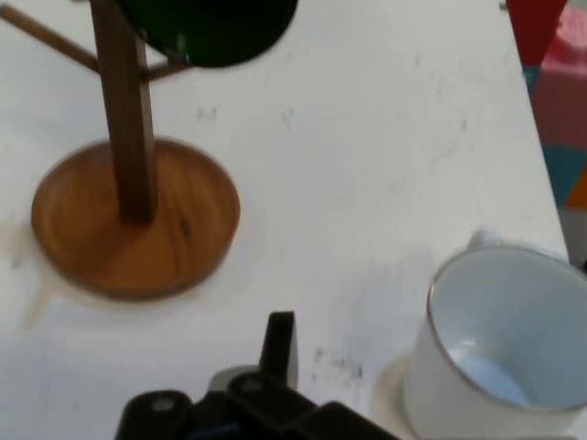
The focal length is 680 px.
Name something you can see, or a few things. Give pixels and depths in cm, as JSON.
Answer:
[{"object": "mug tree", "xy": [134, 211], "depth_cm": 49.8}, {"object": "white mug", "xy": [508, 348], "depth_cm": 44.1}]

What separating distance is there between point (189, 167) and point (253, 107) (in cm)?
11.2

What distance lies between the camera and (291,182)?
0.564 metres

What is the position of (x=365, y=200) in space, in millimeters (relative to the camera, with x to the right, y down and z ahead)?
(58, -16, 556)

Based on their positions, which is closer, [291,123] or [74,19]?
[291,123]

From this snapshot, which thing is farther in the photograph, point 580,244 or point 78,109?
point 580,244

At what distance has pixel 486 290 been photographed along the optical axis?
415 millimetres

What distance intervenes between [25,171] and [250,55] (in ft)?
0.917

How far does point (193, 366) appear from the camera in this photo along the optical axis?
1.468ft

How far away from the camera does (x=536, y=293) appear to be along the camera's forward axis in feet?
1.313

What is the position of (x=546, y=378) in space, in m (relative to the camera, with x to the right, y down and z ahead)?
(0.152, 0.095, 0.410)

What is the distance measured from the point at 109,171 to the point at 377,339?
23.8 cm

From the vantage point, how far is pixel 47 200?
503mm

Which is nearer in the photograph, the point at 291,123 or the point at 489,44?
the point at 291,123

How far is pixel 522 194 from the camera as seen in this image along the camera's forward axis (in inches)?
22.65

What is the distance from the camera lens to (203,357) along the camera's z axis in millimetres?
452

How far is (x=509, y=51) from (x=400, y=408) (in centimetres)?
43.8

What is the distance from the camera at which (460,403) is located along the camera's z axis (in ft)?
1.178
